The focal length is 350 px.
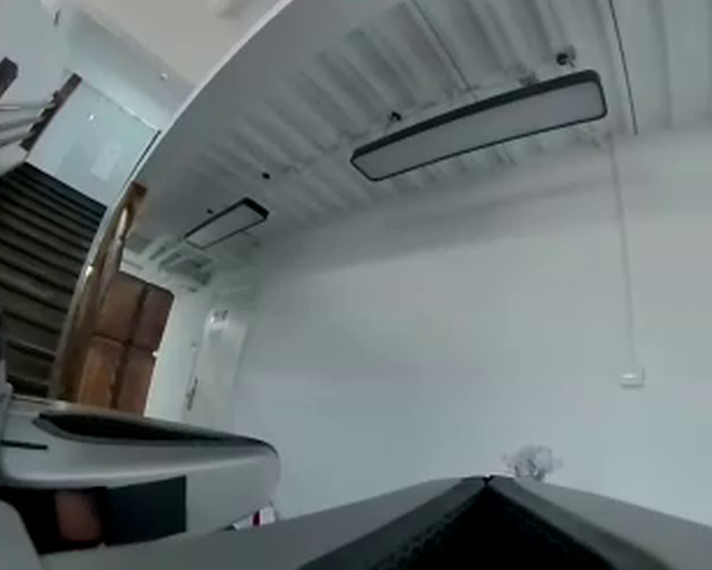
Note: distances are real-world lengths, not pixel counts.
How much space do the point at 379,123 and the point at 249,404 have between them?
7.488ft

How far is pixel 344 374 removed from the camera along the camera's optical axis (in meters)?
2.202

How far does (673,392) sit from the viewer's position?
0.890 meters

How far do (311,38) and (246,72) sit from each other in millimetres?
423

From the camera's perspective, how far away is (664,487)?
2.588 ft

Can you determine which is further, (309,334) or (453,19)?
(309,334)

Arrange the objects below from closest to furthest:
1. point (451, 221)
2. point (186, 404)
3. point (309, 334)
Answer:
1. point (451, 221)
2. point (309, 334)
3. point (186, 404)

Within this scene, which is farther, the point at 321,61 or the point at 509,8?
the point at 321,61

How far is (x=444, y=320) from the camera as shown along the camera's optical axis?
181.7cm

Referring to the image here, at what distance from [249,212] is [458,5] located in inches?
75.73

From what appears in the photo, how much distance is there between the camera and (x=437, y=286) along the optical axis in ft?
6.416

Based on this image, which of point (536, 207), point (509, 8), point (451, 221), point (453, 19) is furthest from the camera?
point (451, 221)

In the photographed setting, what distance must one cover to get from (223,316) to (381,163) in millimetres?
2762

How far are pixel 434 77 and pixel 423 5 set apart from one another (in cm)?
37.5

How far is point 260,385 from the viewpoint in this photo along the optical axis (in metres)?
2.846

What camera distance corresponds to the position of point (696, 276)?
3.164 feet

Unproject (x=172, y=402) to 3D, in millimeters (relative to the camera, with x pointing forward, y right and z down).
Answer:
(4155, -2224, 1316)

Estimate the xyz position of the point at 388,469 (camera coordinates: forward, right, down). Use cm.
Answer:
(169.8, 12.0, 94.3)

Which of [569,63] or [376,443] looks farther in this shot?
[376,443]

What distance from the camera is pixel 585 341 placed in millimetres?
1230

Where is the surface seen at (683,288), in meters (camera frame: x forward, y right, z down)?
(0.994, 1.284, -0.001)

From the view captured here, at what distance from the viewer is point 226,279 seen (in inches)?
168.06

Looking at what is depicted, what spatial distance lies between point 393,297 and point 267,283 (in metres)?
1.649
